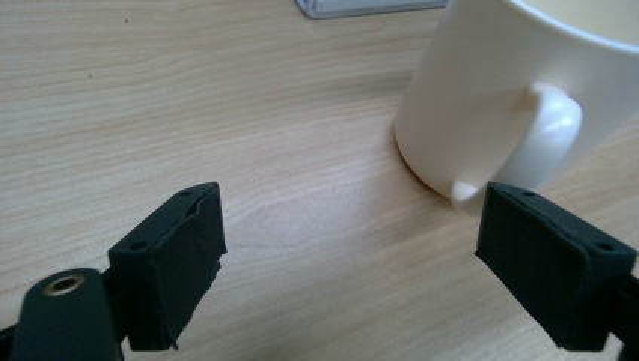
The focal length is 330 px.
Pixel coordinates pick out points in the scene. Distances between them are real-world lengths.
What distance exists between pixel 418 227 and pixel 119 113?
16.3cm

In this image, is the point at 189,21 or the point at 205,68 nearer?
the point at 205,68

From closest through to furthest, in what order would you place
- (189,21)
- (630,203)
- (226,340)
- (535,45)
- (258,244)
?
(535,45) → (226,340) → (258,244) → (630,203) → (189,21)

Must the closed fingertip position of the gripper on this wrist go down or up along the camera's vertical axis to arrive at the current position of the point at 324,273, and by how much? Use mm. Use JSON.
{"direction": "down", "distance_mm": 31}

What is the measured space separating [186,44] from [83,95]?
67 millimetres

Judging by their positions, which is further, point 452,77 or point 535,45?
point 452,77

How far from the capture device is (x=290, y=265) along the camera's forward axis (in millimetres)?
138

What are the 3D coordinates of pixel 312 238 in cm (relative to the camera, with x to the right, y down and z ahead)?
(-0.3, 2.6, 14.6)

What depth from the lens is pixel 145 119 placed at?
0.171 metres

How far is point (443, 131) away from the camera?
0.136 meters

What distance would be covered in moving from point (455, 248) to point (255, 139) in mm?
113

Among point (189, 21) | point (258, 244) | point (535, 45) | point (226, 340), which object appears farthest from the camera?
point (189, 21)

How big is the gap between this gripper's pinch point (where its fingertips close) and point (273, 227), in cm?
4.6

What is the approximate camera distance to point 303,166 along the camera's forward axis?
16.7cm

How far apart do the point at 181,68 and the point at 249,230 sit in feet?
0.379

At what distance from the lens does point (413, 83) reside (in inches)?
5.99

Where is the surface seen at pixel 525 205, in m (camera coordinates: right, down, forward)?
(0.047, 0.006, 0.075)

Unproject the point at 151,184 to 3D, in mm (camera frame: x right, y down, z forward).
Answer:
(-78, 2, 151)

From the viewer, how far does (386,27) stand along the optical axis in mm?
246

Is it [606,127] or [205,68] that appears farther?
[205,68]

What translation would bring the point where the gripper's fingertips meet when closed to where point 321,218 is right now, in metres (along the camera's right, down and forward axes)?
(-0.009, 0.010, 0.038)

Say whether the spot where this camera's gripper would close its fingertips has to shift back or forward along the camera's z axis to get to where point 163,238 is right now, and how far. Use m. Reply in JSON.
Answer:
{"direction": "back", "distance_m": 0.048}

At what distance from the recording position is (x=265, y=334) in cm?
12.2

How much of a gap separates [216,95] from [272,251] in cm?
10.0

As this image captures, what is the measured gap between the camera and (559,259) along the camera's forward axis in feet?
0.212

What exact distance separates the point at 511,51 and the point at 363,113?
0.097 metres

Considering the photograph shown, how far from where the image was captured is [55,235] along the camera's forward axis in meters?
0.133
